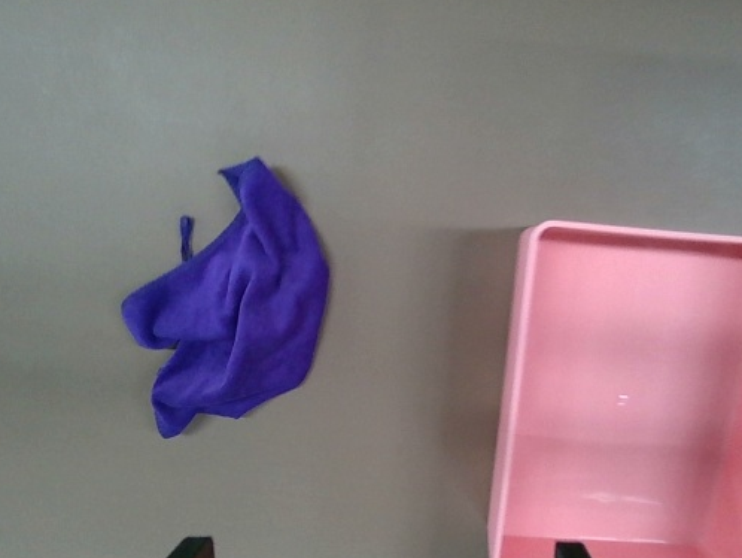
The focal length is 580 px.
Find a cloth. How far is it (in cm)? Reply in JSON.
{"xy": [240, 309], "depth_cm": 46.9}
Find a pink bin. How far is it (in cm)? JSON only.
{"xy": [674, 355], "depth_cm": 52.3}
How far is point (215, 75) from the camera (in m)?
0.46
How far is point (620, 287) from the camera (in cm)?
50.7
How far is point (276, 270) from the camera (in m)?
0.47
